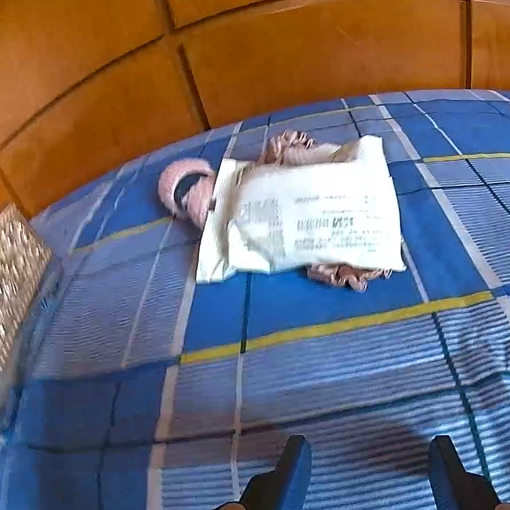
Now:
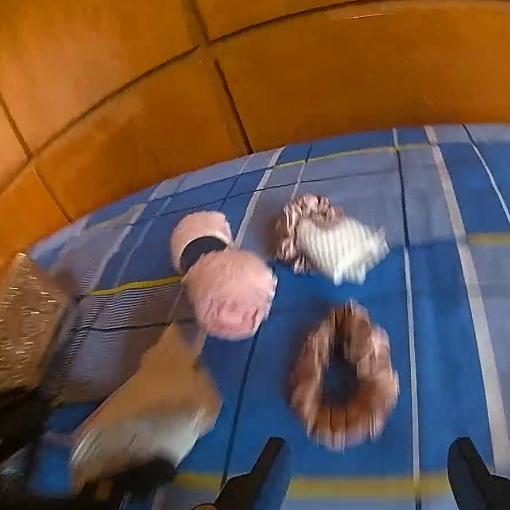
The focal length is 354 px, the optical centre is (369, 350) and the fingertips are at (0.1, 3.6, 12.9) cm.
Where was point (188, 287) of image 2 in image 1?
[186, 209]
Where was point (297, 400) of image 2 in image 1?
[309, 267]
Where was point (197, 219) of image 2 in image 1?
[181, 163]
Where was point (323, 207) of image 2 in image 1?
[302, 139]
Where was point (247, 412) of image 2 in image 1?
[259, 290]
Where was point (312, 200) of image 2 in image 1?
[293, 134]
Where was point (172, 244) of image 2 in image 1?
[161, 184]
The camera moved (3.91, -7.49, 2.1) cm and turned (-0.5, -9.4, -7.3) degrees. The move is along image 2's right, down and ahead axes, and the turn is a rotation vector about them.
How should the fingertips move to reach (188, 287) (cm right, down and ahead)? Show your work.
In image 1: (186, 209)
Lens distortion: too large to triangulate
Depth ~ 19.9 cm
Right of the camera ~ -11.3 cm
Down from the camera ~ -4.0 cm
Offset = (right, down, depth) - fingertips = (-11.3, -4.0, 19.9) - (0.1, 3.6, 12.9) = (-11.4, -7.6, 7.0) cm
Is that point where the fingertips would close? no
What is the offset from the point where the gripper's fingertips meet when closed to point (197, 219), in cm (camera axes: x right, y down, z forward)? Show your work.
In image 1: (181, 163)
Lens distortion: too large to triangulate
Depth ~ 23.4 cm
Right of the camera ~ -13.1 cm
Down from the camera ~ -10.0 cm
Offset = (right, down, depth) - fingertips = (-13.1, -10.0, 23.4) - (0.1, 3.6, 12.9) = (-13.2, -13.6, 10.5) cm
Is that point where the fingertips would close? no
